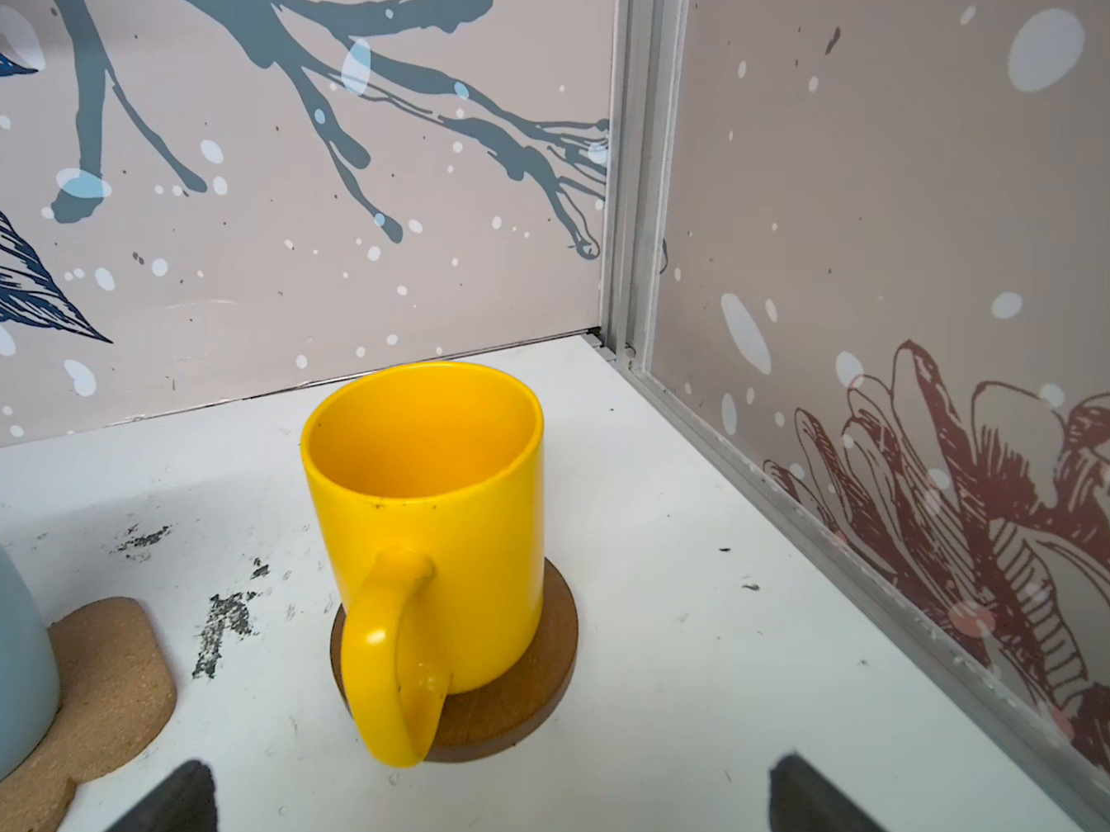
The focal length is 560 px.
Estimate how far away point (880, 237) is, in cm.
27.4
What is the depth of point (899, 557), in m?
0.308
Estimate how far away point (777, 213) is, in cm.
33.6
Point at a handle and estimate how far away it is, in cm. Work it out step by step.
Pixel: (393, 692)
Edge pixels: (379, 555), (408, 767)
Size in the image = √((408 - 379)² + (767 - 555)²) = 214 px
True size ≈ 5.9 cm
Depth = focal length · true size / size in the image = 560 · 5.9 / 214 = 15.4 cm
